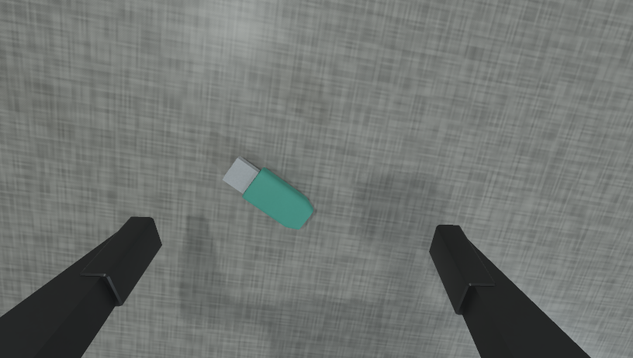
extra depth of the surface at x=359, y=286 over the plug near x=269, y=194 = 1 inch.
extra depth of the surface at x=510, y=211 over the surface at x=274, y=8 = 1 inch.
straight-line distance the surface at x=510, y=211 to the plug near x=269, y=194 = 5 inches.
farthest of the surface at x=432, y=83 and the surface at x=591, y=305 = The surface at x=591, y=305.
